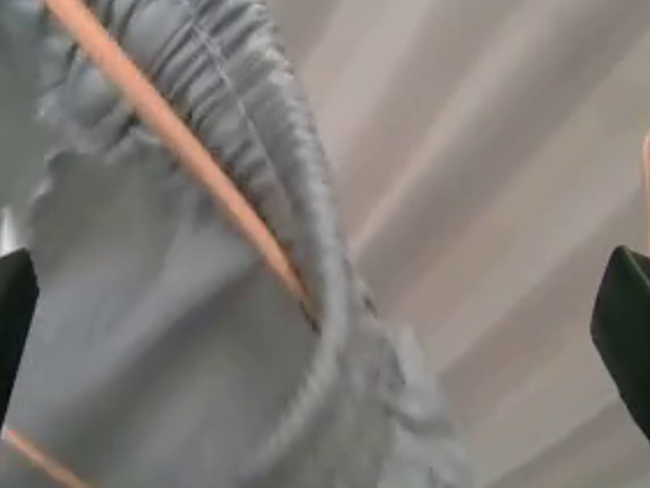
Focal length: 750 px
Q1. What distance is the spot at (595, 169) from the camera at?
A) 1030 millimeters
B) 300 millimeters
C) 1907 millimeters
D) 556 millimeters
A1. A)

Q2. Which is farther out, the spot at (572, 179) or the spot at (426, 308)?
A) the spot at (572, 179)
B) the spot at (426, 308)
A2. B)

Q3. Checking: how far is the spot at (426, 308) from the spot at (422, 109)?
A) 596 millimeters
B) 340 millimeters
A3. B)

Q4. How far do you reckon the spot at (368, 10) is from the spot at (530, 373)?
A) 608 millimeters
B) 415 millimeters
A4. A)

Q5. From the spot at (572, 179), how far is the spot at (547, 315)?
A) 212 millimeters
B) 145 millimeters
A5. A)

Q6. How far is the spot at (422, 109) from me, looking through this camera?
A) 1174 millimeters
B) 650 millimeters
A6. A)

